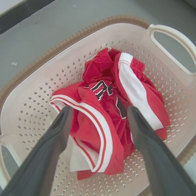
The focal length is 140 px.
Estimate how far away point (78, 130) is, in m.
0.222
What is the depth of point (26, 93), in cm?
22.5
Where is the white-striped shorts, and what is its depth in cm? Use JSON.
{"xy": [137, 91], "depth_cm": 21.3}
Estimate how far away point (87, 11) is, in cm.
43.5
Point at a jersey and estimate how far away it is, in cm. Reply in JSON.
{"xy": [94, 126], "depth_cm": 20.4}
